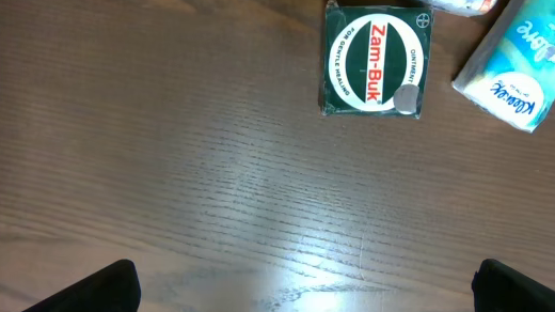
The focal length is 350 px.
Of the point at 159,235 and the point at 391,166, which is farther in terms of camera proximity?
the point at 159,235

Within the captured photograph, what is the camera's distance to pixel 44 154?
0.263m

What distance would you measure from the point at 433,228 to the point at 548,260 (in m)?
0.093

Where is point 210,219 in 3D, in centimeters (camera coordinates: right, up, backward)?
(-4.9, -4.8, -26.4)

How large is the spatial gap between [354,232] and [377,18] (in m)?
0.148

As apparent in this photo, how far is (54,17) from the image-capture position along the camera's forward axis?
0.235 meters

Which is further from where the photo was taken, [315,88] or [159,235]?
[159,235]

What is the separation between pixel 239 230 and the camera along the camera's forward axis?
0.865ft

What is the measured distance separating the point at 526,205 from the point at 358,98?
0.500 ft

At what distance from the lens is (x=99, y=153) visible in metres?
0.258

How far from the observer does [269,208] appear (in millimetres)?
256

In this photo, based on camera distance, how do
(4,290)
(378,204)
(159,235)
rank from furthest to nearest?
(4,290), (159,235), (378,204)

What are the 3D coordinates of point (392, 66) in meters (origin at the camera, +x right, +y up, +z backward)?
(0.067, 0.052, -0.198)

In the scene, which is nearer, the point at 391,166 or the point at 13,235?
the point at 391,166

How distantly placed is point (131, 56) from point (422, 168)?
0.211 m

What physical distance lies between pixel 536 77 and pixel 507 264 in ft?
0.479

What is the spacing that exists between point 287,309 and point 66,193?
0.629 ft

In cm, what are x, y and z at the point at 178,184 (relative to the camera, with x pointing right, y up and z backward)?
(-7.1, -2.1, -25.8)

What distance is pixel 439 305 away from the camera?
26.5cm

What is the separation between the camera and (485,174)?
233 millimetres

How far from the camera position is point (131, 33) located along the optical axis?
23.2 centimetres

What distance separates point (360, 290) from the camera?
0.878 feet

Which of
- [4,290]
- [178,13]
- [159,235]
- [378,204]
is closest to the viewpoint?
[178,13]
